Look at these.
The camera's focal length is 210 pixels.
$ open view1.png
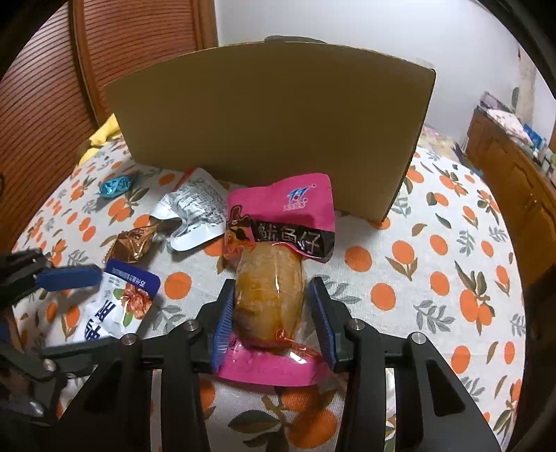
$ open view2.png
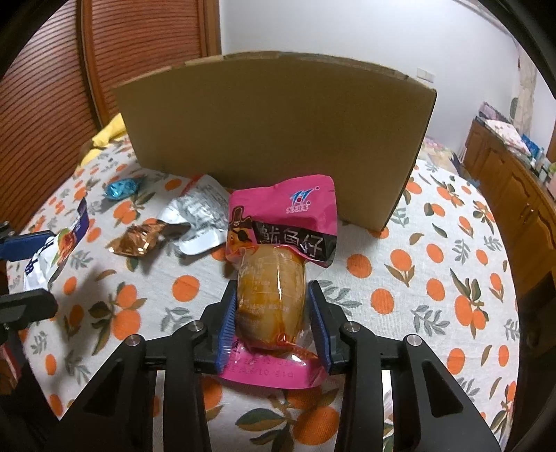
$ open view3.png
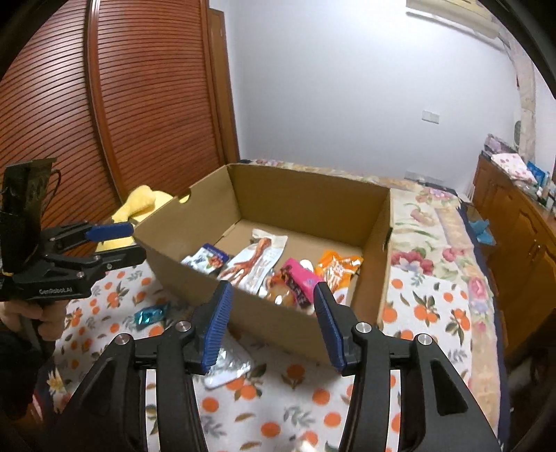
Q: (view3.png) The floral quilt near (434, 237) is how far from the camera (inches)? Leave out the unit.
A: 28.9
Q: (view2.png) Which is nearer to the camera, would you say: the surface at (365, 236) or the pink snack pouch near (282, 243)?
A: pink snack pouch near (282, 243)
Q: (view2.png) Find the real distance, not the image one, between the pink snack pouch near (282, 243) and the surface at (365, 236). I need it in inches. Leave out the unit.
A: 3.6
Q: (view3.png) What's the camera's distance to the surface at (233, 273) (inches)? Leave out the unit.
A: 12.1
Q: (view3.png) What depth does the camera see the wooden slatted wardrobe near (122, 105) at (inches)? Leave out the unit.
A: 23.2
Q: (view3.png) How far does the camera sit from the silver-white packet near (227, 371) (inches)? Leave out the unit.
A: 8.0
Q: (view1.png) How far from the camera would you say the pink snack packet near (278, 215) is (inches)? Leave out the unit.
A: 4.4
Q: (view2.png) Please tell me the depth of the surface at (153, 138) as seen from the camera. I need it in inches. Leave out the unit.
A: 7.5
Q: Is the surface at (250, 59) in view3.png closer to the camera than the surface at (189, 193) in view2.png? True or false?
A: False.
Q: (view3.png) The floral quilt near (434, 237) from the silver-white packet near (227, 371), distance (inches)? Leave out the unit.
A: 36.8
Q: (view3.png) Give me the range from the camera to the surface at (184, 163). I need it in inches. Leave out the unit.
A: 39.8
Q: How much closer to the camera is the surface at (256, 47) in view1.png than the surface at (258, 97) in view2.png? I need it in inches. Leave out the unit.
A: 1.3
